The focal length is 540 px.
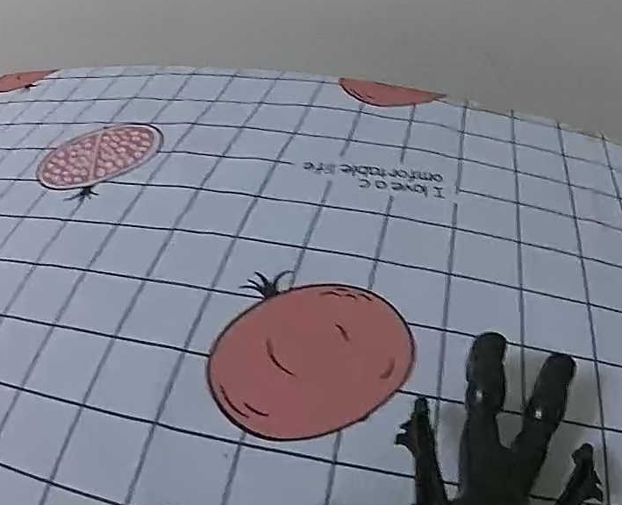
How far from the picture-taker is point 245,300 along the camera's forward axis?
19.7cm

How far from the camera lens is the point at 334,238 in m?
0.22

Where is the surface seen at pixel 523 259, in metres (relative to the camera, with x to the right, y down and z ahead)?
(0.088, 0.001, 0.213)

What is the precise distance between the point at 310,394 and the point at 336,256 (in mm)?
64

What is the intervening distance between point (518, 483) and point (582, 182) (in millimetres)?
192

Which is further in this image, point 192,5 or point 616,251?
point 192,5

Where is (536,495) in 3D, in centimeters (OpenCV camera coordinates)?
(6.6, 7.1, 13.8)

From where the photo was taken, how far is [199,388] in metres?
0.17

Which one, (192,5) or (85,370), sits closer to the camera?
(85,370)

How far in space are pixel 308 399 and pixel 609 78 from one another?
33.9cm

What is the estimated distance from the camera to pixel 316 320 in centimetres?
18.9

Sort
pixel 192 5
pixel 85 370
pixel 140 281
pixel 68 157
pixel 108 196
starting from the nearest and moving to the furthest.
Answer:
pixel 85 370, pixel 140 281, pixel 108 196, pixel 68 157, pixel 192 5

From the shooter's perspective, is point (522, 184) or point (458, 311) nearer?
point (458, 311)

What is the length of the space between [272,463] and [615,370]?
0.13m

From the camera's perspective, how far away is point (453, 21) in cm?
36.3

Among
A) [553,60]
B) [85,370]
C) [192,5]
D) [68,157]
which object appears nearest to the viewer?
[85,370]

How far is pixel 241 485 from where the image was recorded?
145mm

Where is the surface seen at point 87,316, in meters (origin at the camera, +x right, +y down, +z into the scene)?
(-0.086, 0.021, 0.194)

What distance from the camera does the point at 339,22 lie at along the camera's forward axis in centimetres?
38.9

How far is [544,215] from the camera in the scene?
0.24 metres

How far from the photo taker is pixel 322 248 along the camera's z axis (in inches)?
8.55

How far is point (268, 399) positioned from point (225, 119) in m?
0.18

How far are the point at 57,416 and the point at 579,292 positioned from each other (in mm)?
203
